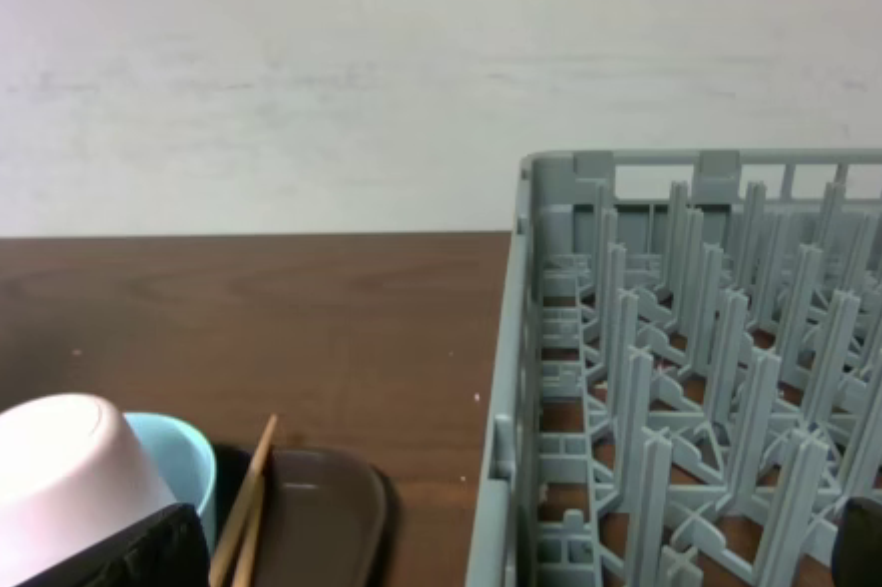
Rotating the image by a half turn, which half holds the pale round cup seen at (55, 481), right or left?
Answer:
Right
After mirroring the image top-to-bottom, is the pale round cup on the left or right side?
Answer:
Left
